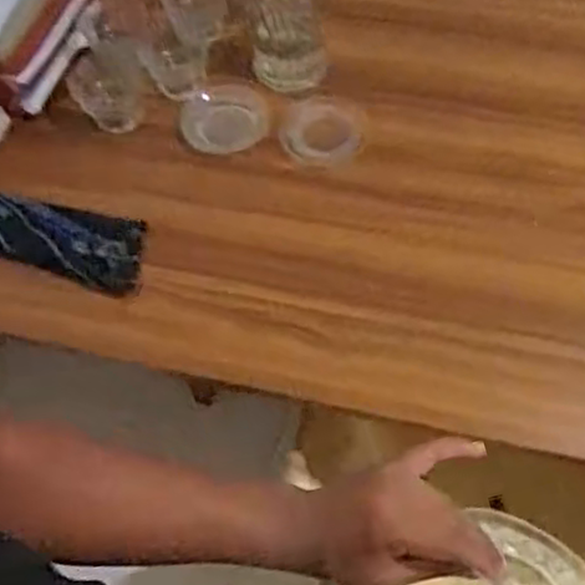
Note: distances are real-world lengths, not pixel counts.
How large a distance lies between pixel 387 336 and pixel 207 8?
0.63 m

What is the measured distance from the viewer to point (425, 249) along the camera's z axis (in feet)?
3.35

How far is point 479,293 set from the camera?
0.98m

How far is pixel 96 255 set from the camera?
1.05 metres

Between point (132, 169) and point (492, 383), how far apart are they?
0.58m

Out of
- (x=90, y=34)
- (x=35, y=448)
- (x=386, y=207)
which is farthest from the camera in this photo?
(x=90, y=34)

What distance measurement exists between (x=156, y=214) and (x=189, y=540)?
622 mm

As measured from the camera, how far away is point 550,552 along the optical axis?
0.64 meters

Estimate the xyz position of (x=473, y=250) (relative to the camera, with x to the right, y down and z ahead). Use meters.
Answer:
(0.233, -0.054, 1.019)

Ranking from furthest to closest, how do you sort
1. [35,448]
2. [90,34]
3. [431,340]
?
1. [90,34]
2. [431,340]
3. [35,448]

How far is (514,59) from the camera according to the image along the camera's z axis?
1.27m

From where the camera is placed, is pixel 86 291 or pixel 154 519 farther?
pixel 86 291

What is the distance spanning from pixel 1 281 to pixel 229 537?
60.8cm

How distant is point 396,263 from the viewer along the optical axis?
1010 mm

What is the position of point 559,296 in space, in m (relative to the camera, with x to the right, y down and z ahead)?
(0.328, 0.005, 0.970)

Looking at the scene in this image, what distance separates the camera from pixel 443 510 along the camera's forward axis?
22.54 inches

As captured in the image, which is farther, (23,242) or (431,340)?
(23,242)

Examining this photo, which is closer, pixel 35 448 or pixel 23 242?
pixel 35 448

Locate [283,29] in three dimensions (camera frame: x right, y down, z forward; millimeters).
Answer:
(-14, -386, 1150)

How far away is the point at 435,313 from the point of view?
0.97 m

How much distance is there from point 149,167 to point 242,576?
0.94m

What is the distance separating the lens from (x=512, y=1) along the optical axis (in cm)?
133.5

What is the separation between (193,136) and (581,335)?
1.965 ft
